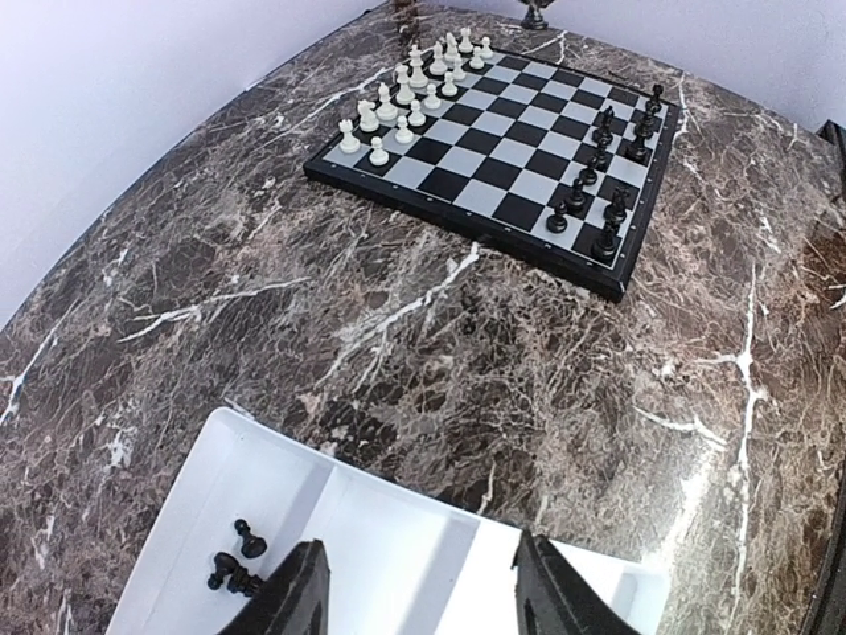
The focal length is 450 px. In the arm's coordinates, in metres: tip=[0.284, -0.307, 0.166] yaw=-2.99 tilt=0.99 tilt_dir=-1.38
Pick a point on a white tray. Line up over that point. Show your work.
White tray: at (421, 568)
Spot straight below the gripper: (441, 569)
Error right in the picture ≈ -0.011 m
Error up in the picture ≈ 0.002 m
Picture right, in the arm's axes = (cos(yaw), sin(yaw)) = (cos(-2.99), sin(-2.99)) = (-0.989, -0.151)
Picture up, in the arm's axes = (-sin(yaw), cos(yaw)) = (0.151, -0.989)
Move = error right · picture right + error up · picture up = -0.011 · (-0.989, -0.151) + 0.002 · (0.151, -0.989) = (0.011, 0.000) m
Target = tip + move = (0.284, -0.307) + (0.011, 0.000) = (0.295, -0.307) m
Distance to move = √(0.011² + 0.000²) = 0.011 m
Lined up before the move (within 0.02 m)? 0.011 < 0.02, so yes
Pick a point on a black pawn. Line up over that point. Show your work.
Black pawn: at (254, 545)
Spot straight below the gripper: (441, 569)
Error right in the picture ≈ -0.104 m
Error up in the picture ≈ 0.010 m
Picture right, in the arm's axes = (cos(yaw), sin(yaw)) = (cos(-2.99), sin(-2.99)) = (-0.989, -0.151)
Picture up, in the arm's axes = (-sin(yaw), cos(yaw)) = (0.151, -0.989)
Move = error right · picture right + error up · picture up = -0.104 · (-0.989, -0.151) + 0.010 · (0.151, -0.989) = (0.104, 0.006) m
Target = tip + move = (0.284, -0.307) + (0.104, 0.006) = (0.388, -0.301) m
Distance to move = √(0.104² + 0.006²) = 0.104 m
Lined up before the move (within 0.02 m)? 0.104 ≥ 0.02, so no
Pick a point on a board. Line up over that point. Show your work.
Board: at (495, 158)
Spot straight below the gripper: (441, 569)
Error right in the picture ≈ 0.059 m
Error up in the picture ≈ 0.300 m
Picture right, in the arm's axes = (cos(yaw), sin(yaw)) = (cos(-2.99), sin(-2.99)) = (-0.989, -0.151)
Picture up, in the arm's axes = (-sin(yaw), cos(yaw)) = (0.151, -0.989)
Move = error right · picture right + error up · picture up = 0.059 · (-0.989, -0.151) + 0.300 · (0.151, -0.989) = (-0.013, -0.306) m
Target = tip + move = (0.284, -0.307) + (-0.013, -0.306) = (0.271, -0.613) m
Distance to move = √((-0.013)² + (-0.306)²) = 0.306 m
Lined up before the move (within 0.02 m)? 0.306 ≥ 0.02, so no
